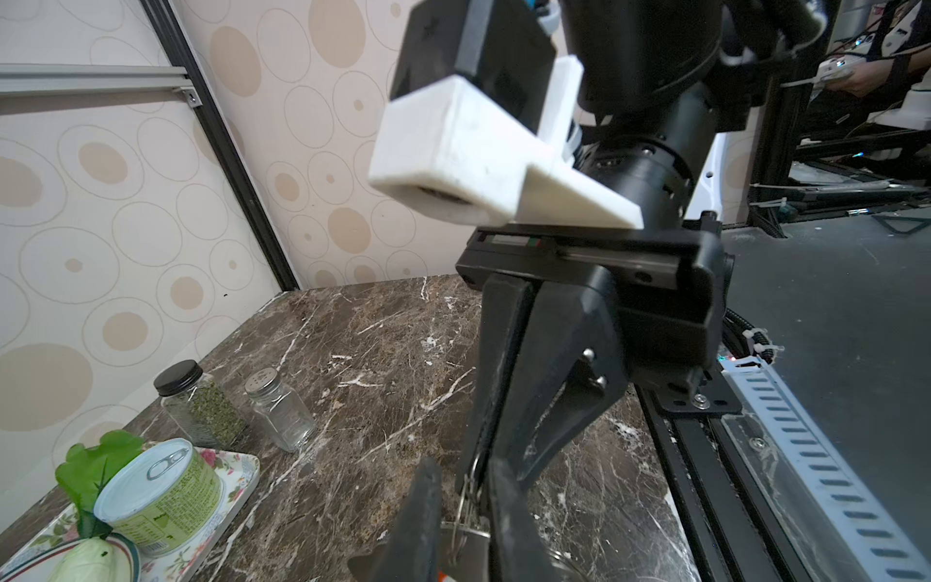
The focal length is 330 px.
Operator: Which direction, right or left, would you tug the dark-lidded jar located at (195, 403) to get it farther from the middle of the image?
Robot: left
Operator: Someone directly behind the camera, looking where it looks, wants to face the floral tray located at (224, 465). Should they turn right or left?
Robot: left
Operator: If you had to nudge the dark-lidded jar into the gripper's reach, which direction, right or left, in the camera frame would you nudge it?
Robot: right
